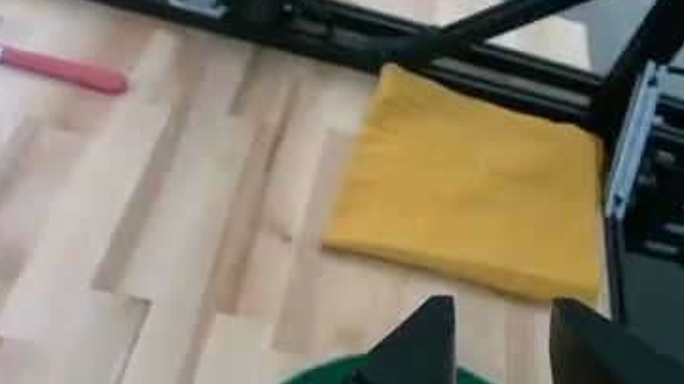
[INFO] camera distance difference pixel (317, 57) vs pixel (463, 218): 9.3 cm
[INFO] camera distance difference pixel (270, 108) vs pixel (8, 254): 12.5 cm
[INFO] camera distance difference pixel (294, 106) vs pixel (417, 260): 9.6 cm
[INFO] Euclidean pixel (270, 108)–pixel (152, 120): 10.5 cm
